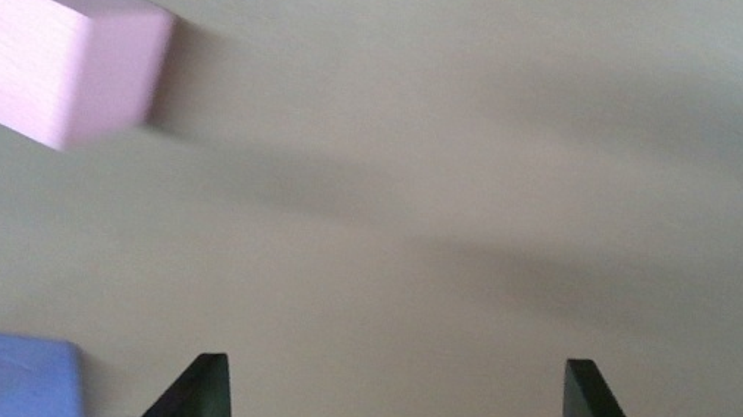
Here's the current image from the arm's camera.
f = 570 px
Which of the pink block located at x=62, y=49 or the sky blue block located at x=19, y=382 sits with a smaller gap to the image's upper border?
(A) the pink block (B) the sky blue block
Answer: A
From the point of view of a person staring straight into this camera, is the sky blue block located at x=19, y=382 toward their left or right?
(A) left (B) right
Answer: B
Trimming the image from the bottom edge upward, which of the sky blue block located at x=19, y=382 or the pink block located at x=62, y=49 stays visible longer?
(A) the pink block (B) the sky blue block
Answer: A
